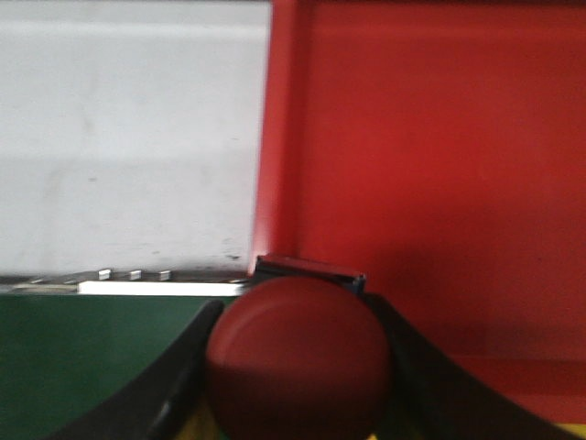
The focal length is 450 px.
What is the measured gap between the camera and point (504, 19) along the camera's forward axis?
0.279 m

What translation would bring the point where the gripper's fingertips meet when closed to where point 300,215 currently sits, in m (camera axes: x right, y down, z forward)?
(0.003, -0.028, 0.150)

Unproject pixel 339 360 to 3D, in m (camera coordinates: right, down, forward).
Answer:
(0.009, 0.028, 0.084)

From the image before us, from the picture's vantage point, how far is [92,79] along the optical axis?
0.289 metres

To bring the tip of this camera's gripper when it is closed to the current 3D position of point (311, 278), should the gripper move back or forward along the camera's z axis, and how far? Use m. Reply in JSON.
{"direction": "back", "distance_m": 0.021}

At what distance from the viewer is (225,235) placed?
0.271 metres

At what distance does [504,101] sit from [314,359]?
0.246m

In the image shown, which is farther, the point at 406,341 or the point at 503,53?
the point at 503,53

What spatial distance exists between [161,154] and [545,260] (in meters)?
0.237

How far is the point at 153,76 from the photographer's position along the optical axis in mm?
288

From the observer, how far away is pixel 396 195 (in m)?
0.270

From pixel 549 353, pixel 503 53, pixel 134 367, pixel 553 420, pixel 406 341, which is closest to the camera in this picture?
pixel 406 341

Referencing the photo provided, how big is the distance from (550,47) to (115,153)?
10.81 inches

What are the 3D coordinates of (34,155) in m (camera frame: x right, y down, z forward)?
(-0.160, -0.034, 0.284)

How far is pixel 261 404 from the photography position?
82 mm

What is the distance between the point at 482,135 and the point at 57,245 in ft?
0.868

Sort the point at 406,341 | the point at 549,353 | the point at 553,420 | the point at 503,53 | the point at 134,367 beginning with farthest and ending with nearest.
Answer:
the point at 503,53
the point at 549,353
the point at 553,420
the point at 134,367
the point at 406,341

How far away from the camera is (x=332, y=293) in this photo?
91 millimetres

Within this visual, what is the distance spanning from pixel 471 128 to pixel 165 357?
0.242 meters

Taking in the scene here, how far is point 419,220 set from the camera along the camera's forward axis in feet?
0.878

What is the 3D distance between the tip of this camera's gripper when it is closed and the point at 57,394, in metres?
0.144

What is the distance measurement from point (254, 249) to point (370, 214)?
0.078 metres

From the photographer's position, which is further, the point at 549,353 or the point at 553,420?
the point at 549,353

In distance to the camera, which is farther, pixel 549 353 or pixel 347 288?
pixel 549 353

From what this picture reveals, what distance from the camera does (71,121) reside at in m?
0.286

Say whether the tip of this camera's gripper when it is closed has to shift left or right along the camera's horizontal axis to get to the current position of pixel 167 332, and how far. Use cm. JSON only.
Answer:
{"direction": "left", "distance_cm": 5.8}

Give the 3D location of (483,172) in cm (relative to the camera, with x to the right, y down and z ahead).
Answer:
(11.5, -2.2, 27.0)
